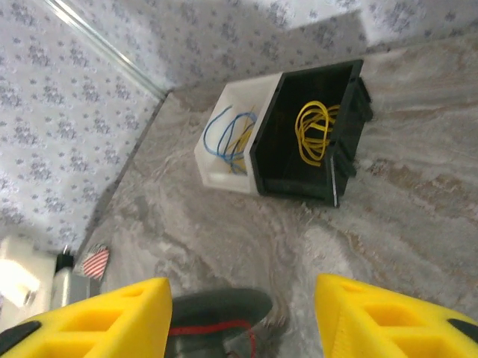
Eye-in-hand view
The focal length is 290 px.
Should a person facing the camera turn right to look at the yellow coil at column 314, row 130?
No
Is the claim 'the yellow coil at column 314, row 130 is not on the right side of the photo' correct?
No
